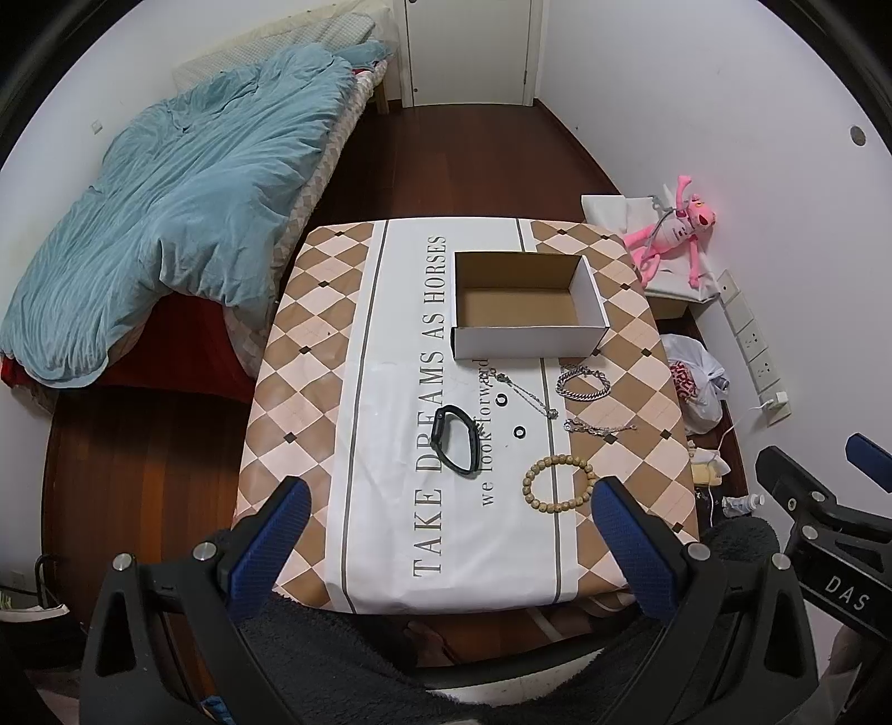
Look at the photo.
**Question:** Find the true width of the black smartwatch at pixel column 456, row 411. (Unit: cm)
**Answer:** Just about 5.4 cm.

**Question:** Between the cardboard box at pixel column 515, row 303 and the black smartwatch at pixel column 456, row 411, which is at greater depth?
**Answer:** I'd go with the cardboard box.

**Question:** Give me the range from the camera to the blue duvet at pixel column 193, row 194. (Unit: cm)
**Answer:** 38.8 cm or so.

